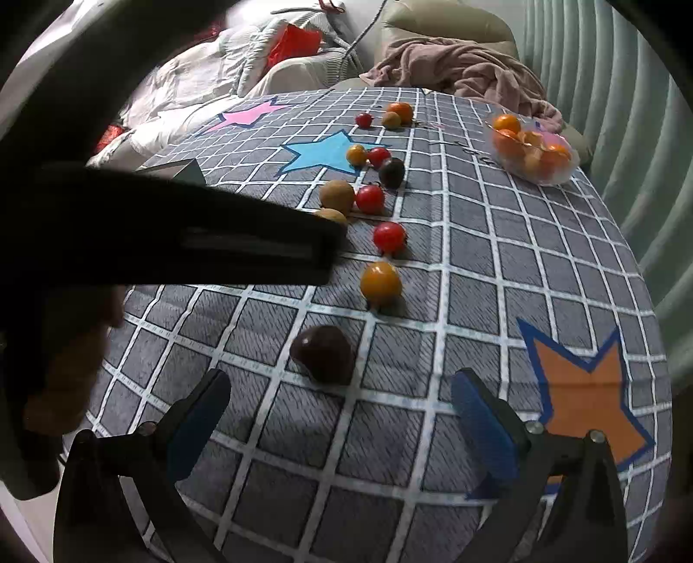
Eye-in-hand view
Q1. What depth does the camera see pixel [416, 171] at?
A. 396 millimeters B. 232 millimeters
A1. B

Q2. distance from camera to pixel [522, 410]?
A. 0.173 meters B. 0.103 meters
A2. B

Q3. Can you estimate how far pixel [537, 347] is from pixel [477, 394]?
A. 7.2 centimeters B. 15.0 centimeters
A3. A

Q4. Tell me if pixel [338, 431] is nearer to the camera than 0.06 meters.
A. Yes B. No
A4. B

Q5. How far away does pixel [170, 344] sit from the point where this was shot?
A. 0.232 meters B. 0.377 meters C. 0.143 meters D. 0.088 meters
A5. C

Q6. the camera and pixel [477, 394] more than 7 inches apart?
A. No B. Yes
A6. A

